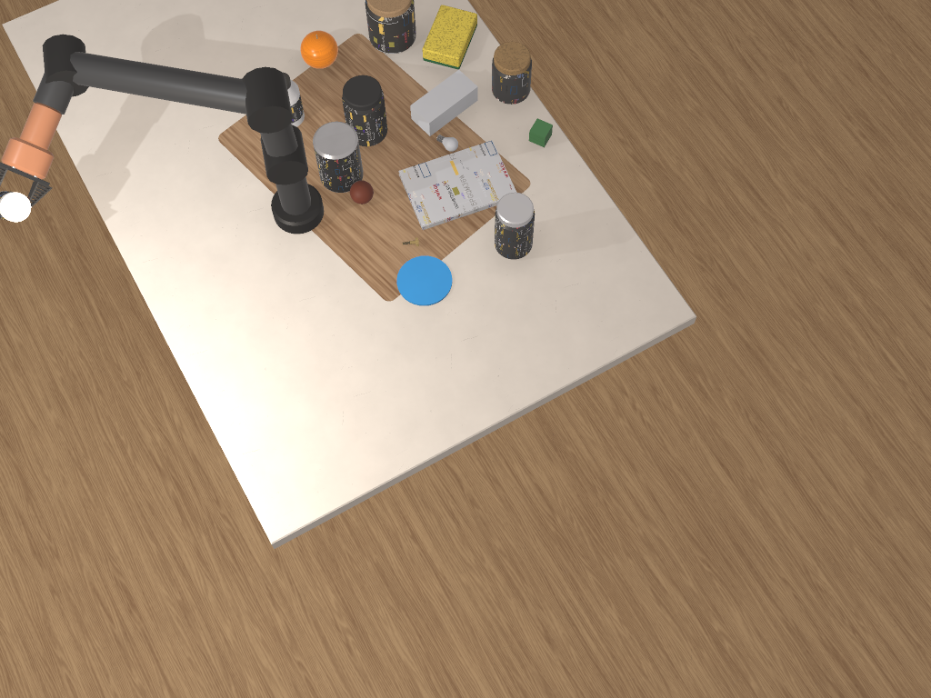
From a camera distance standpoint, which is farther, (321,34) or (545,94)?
(545,94)

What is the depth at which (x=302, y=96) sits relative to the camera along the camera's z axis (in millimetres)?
2224

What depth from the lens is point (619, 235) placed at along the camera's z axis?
2.100 m

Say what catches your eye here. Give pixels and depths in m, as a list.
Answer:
- block [444,103]: 2.168 m
- jar [511,73]: 2.131 m

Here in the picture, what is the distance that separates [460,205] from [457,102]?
193mm

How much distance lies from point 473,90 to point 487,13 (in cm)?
131.3

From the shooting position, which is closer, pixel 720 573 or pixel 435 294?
pixel 435 294

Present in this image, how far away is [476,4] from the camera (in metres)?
3.420

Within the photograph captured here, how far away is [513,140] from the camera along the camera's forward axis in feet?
7.159

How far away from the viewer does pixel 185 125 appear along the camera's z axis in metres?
2.201

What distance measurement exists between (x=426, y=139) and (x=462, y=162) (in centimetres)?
8.3

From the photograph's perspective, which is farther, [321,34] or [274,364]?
[321,34]

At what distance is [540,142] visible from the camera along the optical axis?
2.167 meters

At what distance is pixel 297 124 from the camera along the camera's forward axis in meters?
2.195

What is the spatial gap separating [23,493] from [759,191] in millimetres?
1907

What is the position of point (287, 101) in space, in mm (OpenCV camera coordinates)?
(-256, -357, 1819)

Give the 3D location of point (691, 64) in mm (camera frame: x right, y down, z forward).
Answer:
(597, -753, 3331)

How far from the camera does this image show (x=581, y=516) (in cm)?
281.3
